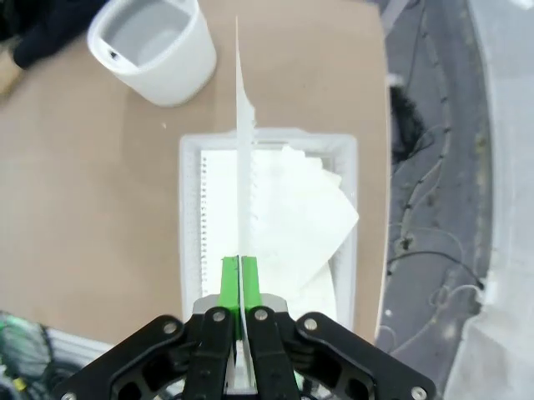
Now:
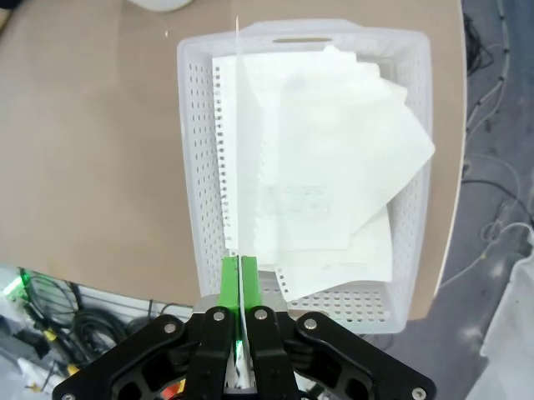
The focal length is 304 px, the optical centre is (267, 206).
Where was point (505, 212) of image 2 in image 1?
[451, 277]
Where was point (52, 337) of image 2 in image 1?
[22, 386]
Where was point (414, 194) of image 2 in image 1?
[347, 251]
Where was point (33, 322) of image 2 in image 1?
[5, 369]
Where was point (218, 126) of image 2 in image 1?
[202, 202]
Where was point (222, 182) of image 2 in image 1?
[203, 245]
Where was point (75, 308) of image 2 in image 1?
[47, 361]
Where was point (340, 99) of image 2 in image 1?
[292, 185]
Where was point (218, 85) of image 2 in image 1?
[204, 171]
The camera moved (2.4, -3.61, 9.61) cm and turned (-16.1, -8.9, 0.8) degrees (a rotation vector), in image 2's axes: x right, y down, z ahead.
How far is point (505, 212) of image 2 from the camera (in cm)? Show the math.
Match in image 1: (451, 277)
Lens distortion: too large to triangulate
Depth by eye ≈ 109.7 cm
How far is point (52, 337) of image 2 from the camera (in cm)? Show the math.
Match in image 1: (22, 386)
Lens distortion: too large to triangulate
Depth by eye ≈ 64.0 cm
